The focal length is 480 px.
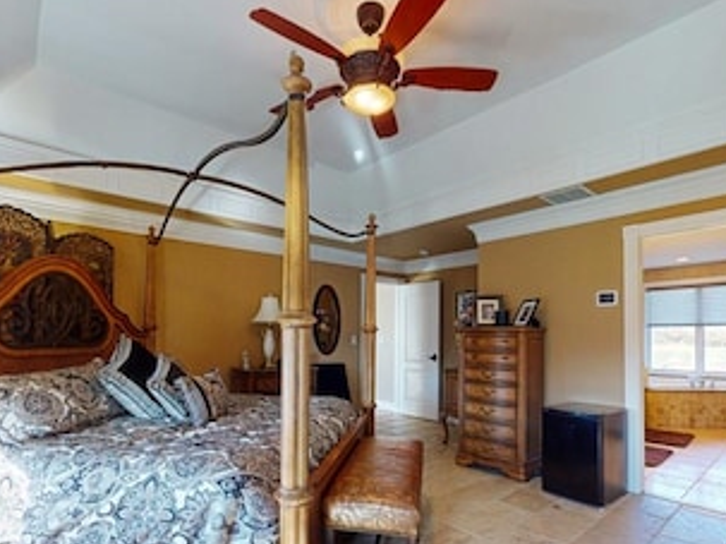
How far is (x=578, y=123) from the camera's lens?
3584 millimetres

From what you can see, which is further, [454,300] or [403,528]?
[454,300]

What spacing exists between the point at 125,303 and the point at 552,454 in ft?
12.0

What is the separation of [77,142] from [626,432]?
183 inches

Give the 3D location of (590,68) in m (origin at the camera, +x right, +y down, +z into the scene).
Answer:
(1.43, -1.25, 3.36)

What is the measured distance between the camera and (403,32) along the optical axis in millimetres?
2252

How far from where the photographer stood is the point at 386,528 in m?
1.92

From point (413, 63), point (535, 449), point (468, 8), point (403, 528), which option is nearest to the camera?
point (403, 528)

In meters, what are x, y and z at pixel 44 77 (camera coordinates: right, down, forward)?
(-2.10, -1.22, 3.19)

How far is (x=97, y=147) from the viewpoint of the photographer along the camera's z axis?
3551 millimetres

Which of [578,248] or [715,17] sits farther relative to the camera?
[578,248]

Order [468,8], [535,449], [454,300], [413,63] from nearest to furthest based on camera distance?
[468,8] < [413,63] < [535,449] < [454,300]

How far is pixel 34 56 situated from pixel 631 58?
3636 mm

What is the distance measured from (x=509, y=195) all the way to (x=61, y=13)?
3244mm

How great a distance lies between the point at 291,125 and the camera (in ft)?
6.18

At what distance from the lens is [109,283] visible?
3.68m

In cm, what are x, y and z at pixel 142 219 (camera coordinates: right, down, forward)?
(-192, -40, 410)

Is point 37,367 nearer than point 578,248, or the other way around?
point 37,367

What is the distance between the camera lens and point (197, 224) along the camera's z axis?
4.52 meters

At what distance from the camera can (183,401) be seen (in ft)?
8.44

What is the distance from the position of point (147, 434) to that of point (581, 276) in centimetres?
361

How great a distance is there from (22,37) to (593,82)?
134 inches

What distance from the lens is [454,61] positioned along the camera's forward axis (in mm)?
3262
